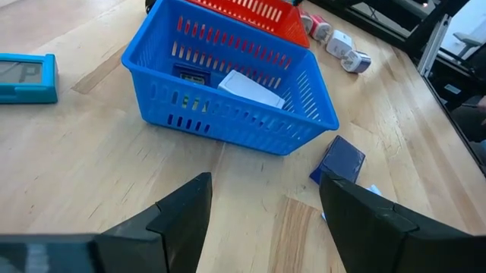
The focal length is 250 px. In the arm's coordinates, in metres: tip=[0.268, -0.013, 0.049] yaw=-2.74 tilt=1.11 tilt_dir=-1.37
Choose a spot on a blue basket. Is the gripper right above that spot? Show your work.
Blue basket: pixel (191, 44)
Where the gripper would land: (221, 233)
Gap right in the picture ≈ -0.049 m
Gap up in the picture ≈ 0.168 m
Picture right, in the arm's axes = (cos(yaw), sin(yaw)) = (cos(-2.74), sin(-2.74)) = (-0.920, -0.391)
Picture up, in the arm's axes = (-sin(yaw), cos(yaw)) = (0.391, -0.920)
Move = gap right × picture right + gap up × picture up = -0.049 × (-0.920, -0.391) + 0.168 × (0.391, -0.920) = (0.111, -0.135) m
Goal = tip + move = (0.268, -0.013) + (0.111, -0.135) = (0.379, -0.148) m
Distance to move = √(0.111² + (-0.135)²) = 0.175 m
Lined up (within 0.02 m)? 0.175 ≥ 0.02, so no
